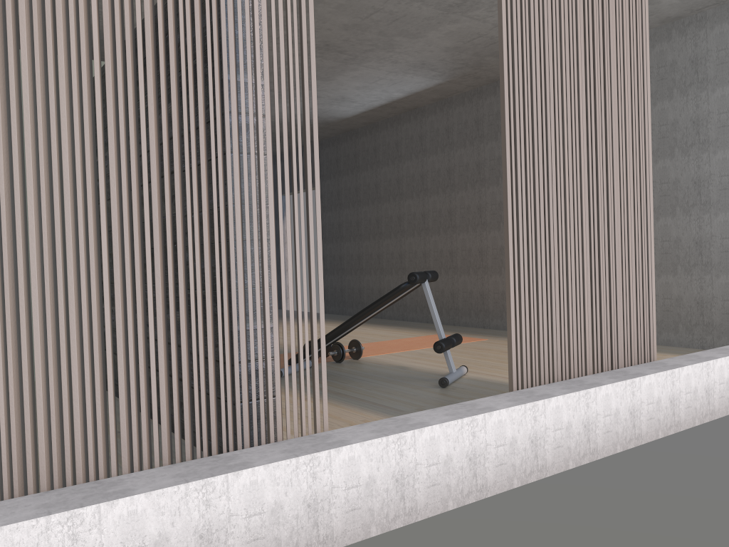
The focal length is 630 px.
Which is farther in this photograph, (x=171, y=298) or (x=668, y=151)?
(x=668, y=151)

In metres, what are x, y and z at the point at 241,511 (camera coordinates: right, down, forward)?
(-0.34, 0.66, 1.77)

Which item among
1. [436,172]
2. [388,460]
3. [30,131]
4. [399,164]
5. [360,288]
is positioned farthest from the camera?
[360,288]

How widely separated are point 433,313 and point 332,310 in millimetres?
5802

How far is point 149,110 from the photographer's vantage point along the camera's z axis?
183 centimetres

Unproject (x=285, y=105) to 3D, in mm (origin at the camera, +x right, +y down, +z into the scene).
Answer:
(-259, -552, 2078)

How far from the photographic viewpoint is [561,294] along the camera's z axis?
2.89m

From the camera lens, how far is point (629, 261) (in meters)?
3.20

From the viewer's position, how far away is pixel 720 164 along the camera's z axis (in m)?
5.07

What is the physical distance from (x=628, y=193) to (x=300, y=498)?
89.8 inches

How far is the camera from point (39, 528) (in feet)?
4.84

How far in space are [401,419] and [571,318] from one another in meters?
1.10

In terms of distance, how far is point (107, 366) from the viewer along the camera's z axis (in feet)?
5.77

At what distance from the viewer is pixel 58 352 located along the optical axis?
67.6 inches

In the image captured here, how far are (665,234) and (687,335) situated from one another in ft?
2.88

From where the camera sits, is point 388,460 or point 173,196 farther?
point 173,196

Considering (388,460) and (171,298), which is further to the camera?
(388,460)

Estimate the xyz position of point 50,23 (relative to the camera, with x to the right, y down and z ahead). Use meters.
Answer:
(-0.83, -0.66, 1.68)

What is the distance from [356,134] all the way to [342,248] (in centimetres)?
171

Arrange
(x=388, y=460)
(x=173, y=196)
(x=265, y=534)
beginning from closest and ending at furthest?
(x=265, y=534) < (x=388, y=460) < (x=173, y=196)

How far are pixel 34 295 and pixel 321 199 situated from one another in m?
8.58

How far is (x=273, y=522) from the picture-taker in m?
1.82

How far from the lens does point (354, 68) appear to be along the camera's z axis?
20.8ft
